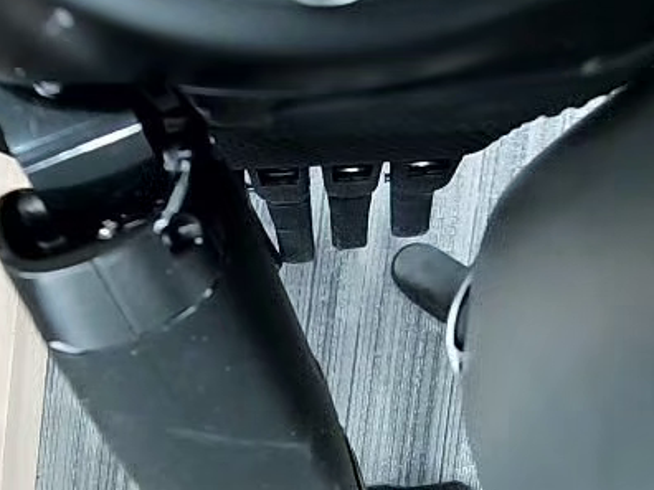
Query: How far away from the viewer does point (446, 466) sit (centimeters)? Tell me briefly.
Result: Point (446, 466) appears at a camera distance of 56 cm.
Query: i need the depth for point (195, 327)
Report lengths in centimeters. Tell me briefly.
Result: Relative to the camera, point (195, 327) sits at a depth of 7 cm.
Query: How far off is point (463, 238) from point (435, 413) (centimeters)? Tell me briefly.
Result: Measured point to point, point (435, 413) and point (463, 238) are 20 cm apart.
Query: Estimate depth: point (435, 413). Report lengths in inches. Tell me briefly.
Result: Point (435, 413) sits 22 in from the camera.
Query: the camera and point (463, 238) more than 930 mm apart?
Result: No.
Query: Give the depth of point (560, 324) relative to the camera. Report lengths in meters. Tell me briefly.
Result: Seen from the camera, point (560, 324) lies at a depth of 0.08 m.
